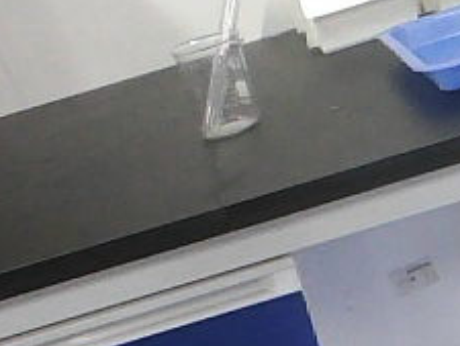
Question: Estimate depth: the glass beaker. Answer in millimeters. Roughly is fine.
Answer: ~1041 mm

